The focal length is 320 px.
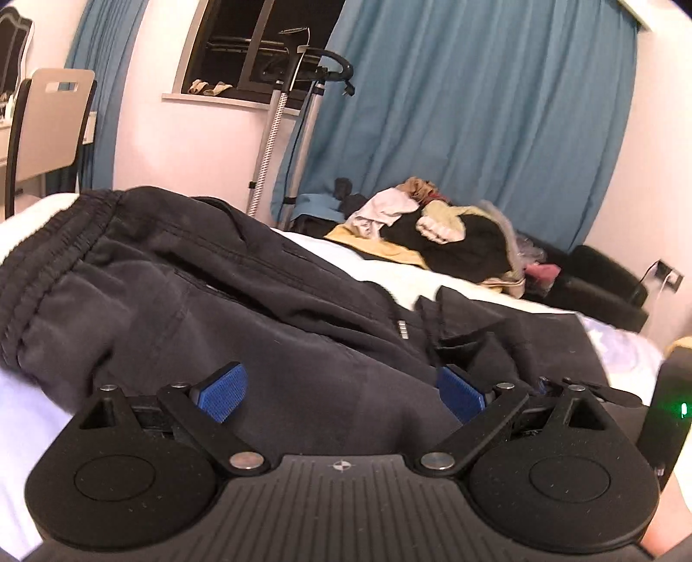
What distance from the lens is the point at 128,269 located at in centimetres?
22.5

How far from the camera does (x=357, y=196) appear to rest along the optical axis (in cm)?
130.9

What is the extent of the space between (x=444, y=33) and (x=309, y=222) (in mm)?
1084

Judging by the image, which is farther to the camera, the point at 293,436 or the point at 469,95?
the point at 469,95

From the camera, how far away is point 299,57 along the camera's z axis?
2.886 ft

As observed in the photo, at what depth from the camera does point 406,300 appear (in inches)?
16.48

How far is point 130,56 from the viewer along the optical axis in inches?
40.32

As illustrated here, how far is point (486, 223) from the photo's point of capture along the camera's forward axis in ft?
3.63

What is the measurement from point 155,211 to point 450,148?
4.566 feet

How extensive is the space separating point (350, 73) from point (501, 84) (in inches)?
32.78

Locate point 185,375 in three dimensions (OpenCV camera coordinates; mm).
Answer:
(-94, 50, 171)

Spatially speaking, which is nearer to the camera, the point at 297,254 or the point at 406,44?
the point at 297,254

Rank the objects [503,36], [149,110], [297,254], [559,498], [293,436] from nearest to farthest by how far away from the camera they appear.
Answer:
[559,498] < [293,436] < [297,254] < [503,36] < [149,110]

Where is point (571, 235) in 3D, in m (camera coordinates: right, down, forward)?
(1.344, -0.322, 1.542)

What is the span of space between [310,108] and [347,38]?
428mm

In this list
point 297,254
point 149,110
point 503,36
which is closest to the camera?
point 297,254

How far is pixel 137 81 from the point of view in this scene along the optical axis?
3.677 feet

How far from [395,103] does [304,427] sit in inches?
54.66

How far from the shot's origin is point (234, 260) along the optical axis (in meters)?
0.27

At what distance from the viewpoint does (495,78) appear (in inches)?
45.33

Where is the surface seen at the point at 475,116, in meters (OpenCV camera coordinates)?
(0.610, -0.807, 1.250)

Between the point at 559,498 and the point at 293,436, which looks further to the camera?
the point at 293,436

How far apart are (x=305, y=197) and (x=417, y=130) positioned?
1.920 feet
